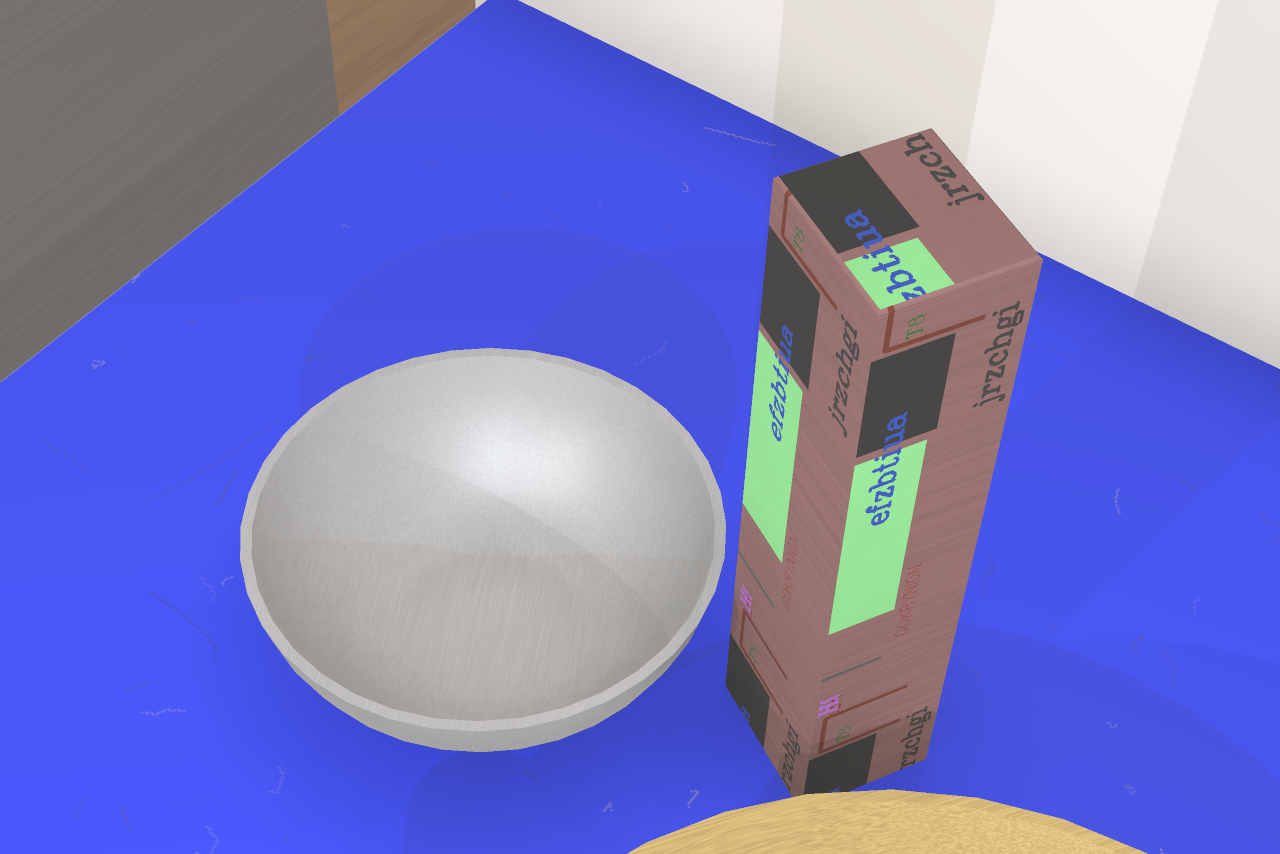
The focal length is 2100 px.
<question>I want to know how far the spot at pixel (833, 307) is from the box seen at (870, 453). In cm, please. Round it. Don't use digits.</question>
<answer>Four centimetres</answer>
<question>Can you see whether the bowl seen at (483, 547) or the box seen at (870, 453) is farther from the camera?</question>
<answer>The bowl</answer>
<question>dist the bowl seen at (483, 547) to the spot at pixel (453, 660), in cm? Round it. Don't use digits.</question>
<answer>Four centimetres</answer>
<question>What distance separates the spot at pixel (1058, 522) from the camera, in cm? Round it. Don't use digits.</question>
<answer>Sixty-three centimetres</answer>
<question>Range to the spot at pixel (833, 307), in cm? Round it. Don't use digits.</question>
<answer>Forty-three centimetres</answer>
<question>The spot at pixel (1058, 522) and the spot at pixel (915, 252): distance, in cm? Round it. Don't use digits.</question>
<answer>Twenty-two centimetres</answer>
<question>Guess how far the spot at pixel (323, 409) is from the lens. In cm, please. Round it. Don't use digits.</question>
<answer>Fifty-eight centimetres</answer>
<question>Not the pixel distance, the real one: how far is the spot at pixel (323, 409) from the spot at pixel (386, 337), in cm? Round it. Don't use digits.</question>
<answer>Nine centimetres</answer>
